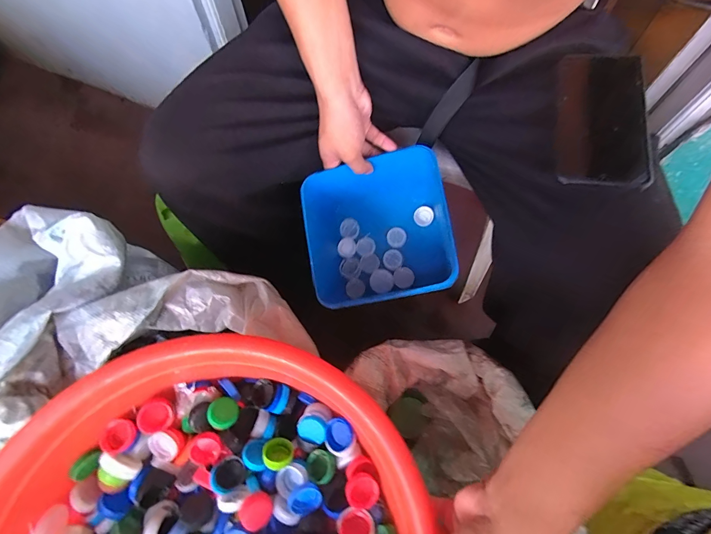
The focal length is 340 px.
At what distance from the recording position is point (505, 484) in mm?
265

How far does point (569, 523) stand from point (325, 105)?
1.428ft

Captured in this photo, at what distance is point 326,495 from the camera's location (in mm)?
342

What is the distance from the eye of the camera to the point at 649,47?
1.972 feet

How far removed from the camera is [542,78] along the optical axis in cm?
38.7

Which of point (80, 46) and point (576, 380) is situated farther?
point (80, 46)

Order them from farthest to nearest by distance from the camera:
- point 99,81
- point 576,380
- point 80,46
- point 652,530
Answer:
point 99,81 → point 80,46 → point 652,530 → point 576,380

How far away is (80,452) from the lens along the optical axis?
0.339m

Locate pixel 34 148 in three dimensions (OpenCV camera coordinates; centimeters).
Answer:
(-103.4, -38.1, 110.6)

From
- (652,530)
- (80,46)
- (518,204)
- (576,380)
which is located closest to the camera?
(576,380)

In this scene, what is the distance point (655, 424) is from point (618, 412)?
1.9 centimetres

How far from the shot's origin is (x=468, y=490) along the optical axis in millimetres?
291

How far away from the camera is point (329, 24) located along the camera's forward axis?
0.367 meters

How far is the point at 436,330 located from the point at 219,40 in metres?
0.844

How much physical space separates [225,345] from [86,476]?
0.201 meters

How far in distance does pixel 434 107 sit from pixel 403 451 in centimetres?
39.0

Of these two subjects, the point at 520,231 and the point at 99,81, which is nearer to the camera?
the point at 520,231

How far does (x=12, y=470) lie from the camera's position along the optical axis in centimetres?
28.9

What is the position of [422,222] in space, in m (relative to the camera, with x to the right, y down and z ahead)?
(0.106, -0.070, 0.542)

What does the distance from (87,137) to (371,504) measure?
1.292 metres

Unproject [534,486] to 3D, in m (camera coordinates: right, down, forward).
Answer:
(0.129, 0.159, 0.248)

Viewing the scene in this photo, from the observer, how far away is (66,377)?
0.461 metres

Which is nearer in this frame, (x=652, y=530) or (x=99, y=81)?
(x=652, y=530)
